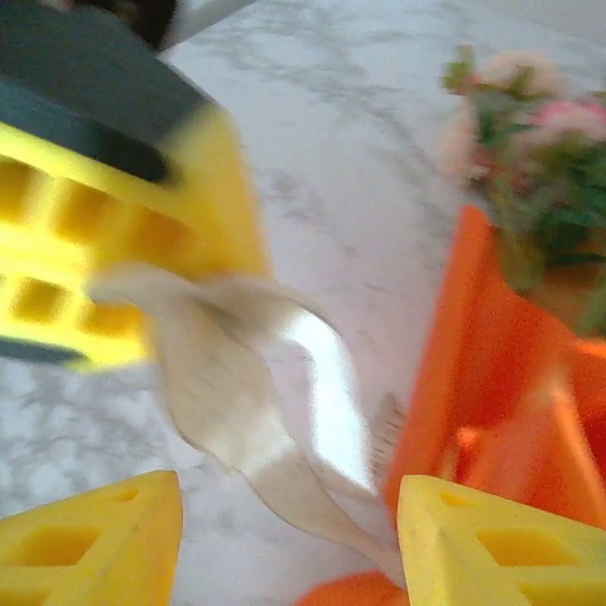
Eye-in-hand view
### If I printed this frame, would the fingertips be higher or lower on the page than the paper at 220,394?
lower

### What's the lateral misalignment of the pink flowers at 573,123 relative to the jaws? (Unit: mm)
200 to the right

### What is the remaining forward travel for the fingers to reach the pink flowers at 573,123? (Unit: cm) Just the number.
30.6

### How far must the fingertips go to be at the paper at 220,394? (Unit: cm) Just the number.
2.4

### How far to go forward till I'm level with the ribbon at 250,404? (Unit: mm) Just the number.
13

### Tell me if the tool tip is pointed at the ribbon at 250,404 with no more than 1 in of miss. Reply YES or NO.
YES

